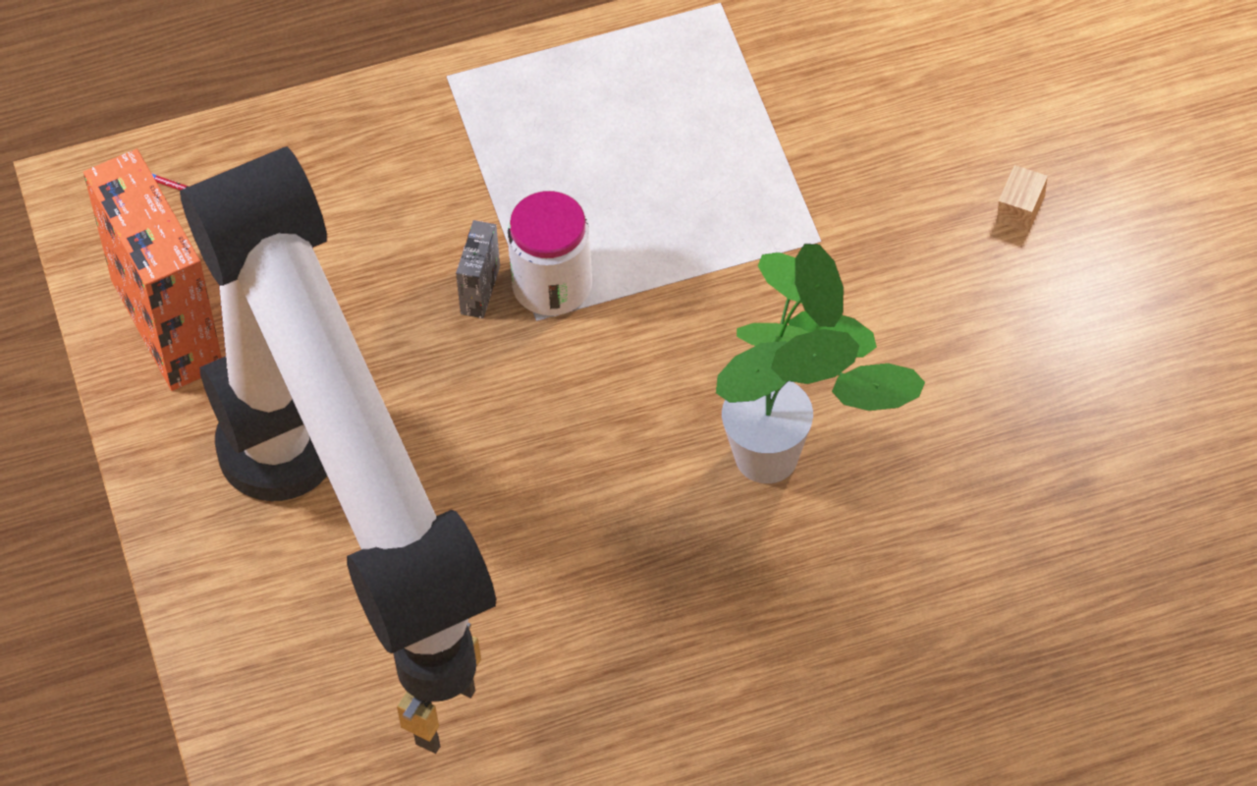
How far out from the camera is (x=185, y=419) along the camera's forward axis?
153.33 inches

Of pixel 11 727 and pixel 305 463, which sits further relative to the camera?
pixel 11 727

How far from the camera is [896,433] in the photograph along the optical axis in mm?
3863

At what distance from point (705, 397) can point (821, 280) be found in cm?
31.3

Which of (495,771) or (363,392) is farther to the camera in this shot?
(495,771)

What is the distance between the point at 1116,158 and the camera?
4.048 m

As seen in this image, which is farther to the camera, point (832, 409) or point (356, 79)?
point (356, 79)

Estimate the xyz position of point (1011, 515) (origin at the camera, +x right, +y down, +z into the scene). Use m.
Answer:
(0.403, 0.128, 3.807)

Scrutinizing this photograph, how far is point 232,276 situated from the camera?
3.340m

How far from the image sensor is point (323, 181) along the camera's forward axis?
4.057 m

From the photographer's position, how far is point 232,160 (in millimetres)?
4075

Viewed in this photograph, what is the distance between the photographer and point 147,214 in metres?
3.784

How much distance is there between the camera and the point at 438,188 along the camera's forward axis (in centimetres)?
404.8

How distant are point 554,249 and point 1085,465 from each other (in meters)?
0.607

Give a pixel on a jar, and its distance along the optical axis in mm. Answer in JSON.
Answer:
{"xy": [550, 252], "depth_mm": 3850}

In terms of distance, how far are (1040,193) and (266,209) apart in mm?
1025

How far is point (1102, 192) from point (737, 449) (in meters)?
0.555

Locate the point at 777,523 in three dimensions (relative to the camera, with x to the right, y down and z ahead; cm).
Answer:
(15.6, 13.7, 380.8)
